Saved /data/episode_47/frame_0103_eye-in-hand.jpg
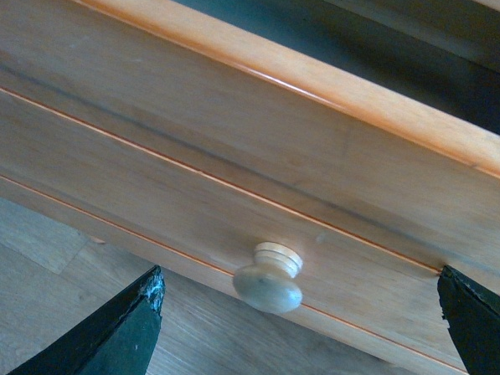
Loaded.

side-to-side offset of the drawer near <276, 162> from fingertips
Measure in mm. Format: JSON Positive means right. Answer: {"right_mm": -6}
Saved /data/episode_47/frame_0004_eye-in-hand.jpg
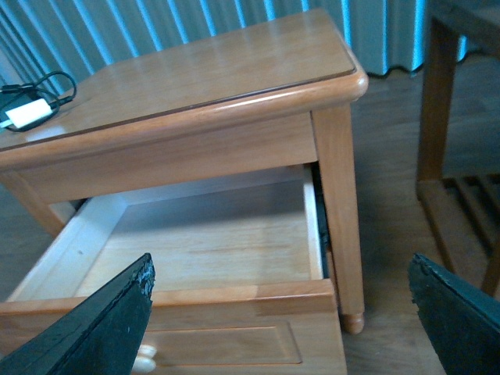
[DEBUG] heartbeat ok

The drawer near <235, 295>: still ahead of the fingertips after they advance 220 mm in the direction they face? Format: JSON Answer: {"result": false}
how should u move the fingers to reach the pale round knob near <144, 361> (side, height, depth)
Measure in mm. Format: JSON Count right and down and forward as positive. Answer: {"right_mm": -105, "down_mm": 207, "forward_mm": 90}
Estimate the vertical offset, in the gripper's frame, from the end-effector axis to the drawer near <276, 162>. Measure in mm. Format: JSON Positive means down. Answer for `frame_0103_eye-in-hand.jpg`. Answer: {"down_mm": -39}
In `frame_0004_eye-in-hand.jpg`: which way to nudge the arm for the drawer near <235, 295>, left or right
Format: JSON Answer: {"result": "left"}
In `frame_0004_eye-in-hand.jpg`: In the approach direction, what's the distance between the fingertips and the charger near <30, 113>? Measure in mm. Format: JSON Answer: {"result_mm": 319}
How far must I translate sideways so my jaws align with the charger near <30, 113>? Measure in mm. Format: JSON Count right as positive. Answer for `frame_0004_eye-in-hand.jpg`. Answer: {"right_mm": -294}
